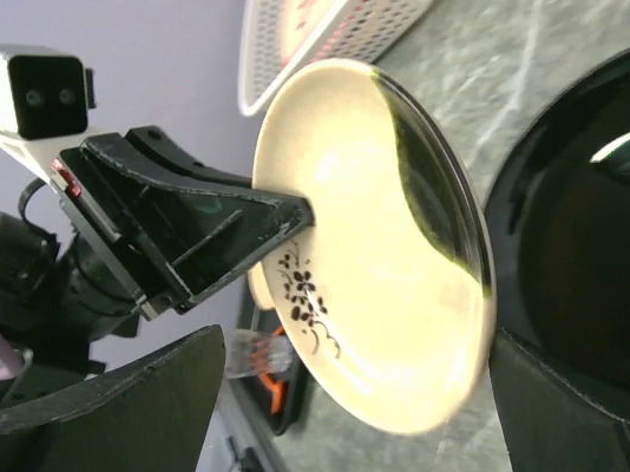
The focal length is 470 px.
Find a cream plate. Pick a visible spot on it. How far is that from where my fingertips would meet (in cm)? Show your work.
Where the fingertips would meet: at (353, 338), depth ≈ 14.9 cm
Cream plate: at (380, 289), depth ≈ 20.2 cm
Forward = object depth - fingertip depth = 20.2 - 14.9 = 5.3 cm
Right of the fingertips ≈ 1.0 cm
Down from the fingertips ≈ -1.5 cm
Straight-line distance = √(forward² + right² + down²) = √(5.3² + 1.0² + (-1.5)²) = 5.6 cm
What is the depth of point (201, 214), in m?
0.240
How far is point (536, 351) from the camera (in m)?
0.119
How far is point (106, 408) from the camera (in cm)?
8.5
